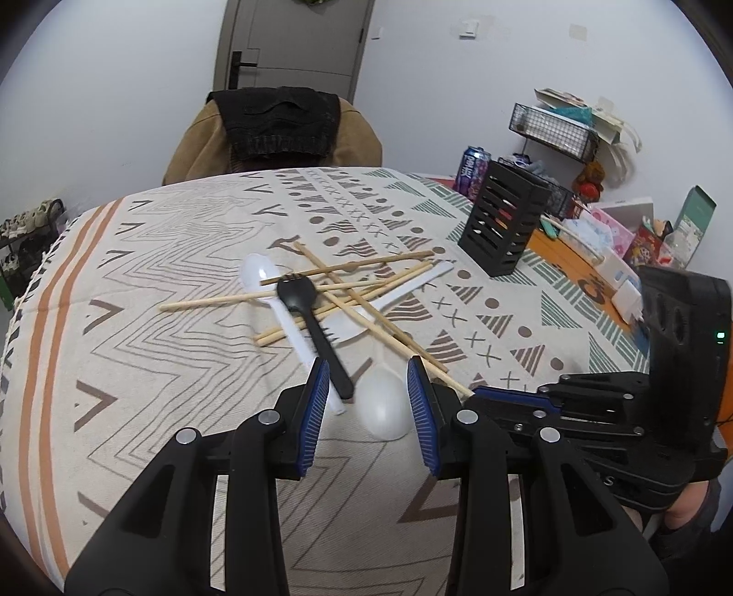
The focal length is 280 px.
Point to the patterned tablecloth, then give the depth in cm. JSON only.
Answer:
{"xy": [151, 294], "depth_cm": 19.0}

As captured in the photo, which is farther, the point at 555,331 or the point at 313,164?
the point at 313,164

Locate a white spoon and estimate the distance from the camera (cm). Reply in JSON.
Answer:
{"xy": [383, 404], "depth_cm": 16.6}

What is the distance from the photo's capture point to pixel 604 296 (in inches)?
14.86

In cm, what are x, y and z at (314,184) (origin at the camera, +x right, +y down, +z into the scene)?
(-8.4, -17.7, 43.1)

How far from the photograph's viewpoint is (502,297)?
0.935 feet

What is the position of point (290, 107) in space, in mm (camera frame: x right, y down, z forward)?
(-168, -414, 511)

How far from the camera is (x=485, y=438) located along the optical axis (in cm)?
6.6

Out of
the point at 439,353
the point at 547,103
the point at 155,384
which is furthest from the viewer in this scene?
the point at 547,103

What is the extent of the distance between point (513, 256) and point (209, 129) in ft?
1.981

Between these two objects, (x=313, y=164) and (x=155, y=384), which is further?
(x=313, y=164)

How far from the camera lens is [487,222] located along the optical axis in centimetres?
30.8

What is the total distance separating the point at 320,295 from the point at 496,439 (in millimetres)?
188

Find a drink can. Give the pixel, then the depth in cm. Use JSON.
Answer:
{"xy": [472, 170], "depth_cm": 51.7}

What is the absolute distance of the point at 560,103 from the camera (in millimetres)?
523

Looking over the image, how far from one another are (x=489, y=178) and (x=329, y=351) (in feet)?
0.874

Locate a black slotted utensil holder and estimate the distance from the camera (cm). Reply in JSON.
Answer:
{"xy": [502, 220], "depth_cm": 28.8}

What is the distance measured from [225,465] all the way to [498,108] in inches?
46.34

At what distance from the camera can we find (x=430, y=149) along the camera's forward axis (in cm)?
115.6

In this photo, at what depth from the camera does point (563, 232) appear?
1.690 feet

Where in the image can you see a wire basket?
[555, 129]

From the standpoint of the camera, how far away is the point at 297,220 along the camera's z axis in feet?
1.058

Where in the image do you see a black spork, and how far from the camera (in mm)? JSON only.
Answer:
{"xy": [316, 330], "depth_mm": 195}
